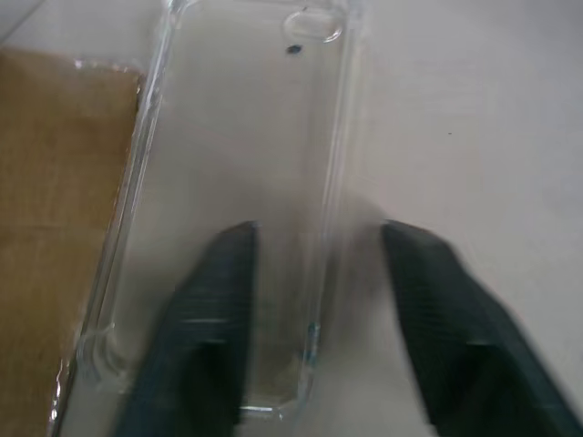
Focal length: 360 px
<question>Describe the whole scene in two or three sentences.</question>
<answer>A clear plastic item that looks like a phone case or shallow tray lies on a pale, smooth surface. A piece of cardboard is partly visible along the left edge. Two dark, blurry gripper fingers reach in from the bottom of the view.</answer>
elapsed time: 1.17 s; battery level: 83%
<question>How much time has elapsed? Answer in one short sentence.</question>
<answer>The elapsed time is 1.17 s.</answer>
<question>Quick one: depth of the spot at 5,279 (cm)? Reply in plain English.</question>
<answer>The camera is separated from the spot at 5,279 by 9.4 cm.</answer>
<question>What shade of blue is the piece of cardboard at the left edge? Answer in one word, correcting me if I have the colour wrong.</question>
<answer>Brown</answer>
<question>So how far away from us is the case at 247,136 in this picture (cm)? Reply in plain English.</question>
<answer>The case at 247,136 is at a depth of 11.0 cm.</answer>
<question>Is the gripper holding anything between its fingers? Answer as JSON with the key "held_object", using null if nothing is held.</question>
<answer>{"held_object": null}</answer>
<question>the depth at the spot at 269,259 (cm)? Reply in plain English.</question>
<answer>From the lens, the spot at 269,259 is about 10.0 cm away.</answer>
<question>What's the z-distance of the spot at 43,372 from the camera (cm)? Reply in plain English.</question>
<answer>In camera coordinates, the spot at 43,372 has a depth of 8.8 cm.</answer>
